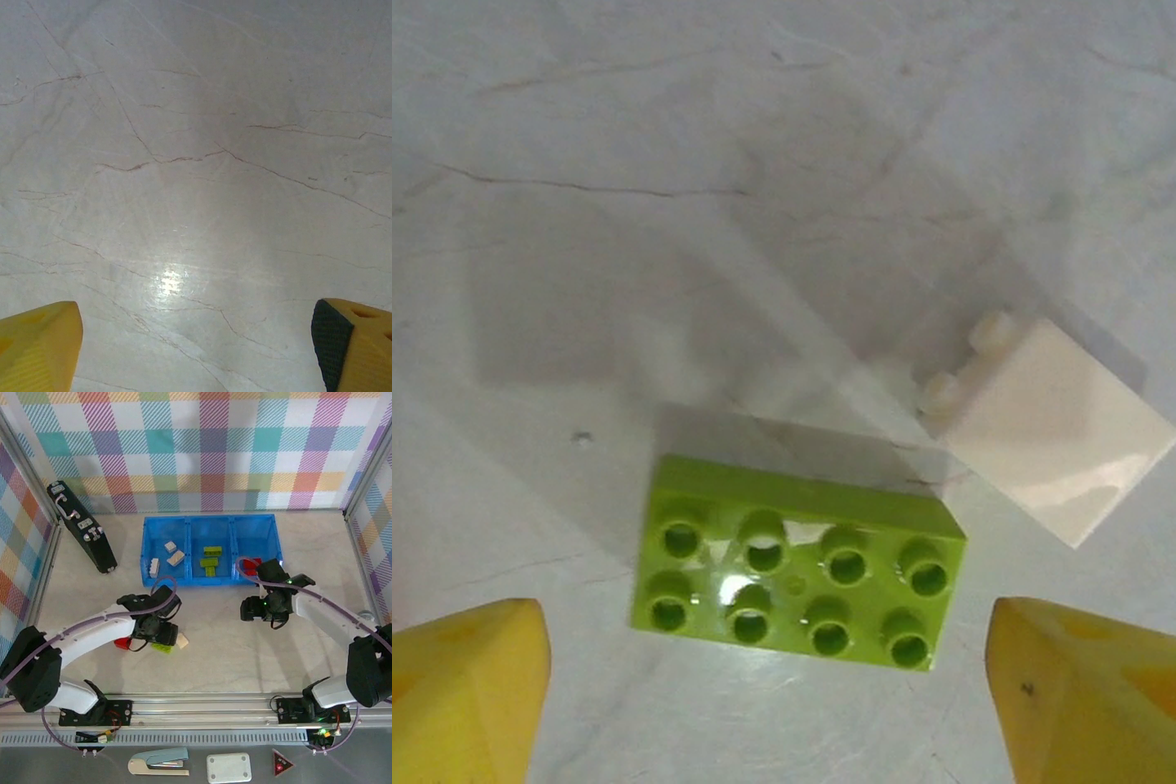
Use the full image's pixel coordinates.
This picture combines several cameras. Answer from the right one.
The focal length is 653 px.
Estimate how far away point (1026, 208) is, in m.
0.132
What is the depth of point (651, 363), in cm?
13.9
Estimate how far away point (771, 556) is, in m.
0.127
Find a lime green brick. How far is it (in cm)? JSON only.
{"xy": [800, 566], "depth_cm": 12.9}
